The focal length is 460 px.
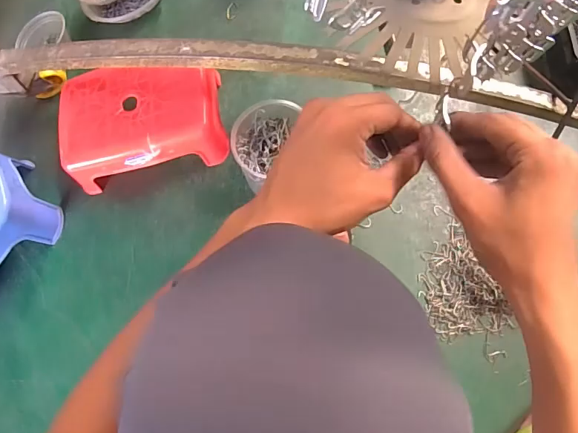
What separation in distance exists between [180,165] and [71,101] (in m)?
0.212

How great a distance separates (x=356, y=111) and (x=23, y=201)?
508 mm

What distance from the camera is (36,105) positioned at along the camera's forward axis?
2.340ft

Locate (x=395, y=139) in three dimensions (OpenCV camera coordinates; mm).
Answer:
(85, -64, 361)

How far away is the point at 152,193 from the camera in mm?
706

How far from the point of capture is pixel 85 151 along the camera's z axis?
23.68 inches

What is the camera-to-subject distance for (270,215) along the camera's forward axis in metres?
0.301

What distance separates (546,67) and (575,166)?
618mm

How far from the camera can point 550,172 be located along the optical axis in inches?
8.82

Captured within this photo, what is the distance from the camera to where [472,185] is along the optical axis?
250 mm

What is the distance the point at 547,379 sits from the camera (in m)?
0.239

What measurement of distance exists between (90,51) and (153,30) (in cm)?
22.3

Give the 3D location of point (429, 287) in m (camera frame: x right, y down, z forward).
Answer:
(0.206, 0.103, 0.644)

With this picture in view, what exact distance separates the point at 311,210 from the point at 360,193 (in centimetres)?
3.4

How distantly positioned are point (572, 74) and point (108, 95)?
0.733 m

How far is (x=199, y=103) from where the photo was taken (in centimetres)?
59.5

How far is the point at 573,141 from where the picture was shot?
70.3 cm

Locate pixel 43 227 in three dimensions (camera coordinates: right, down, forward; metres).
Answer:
(-0.377, 0.005, 0.629)
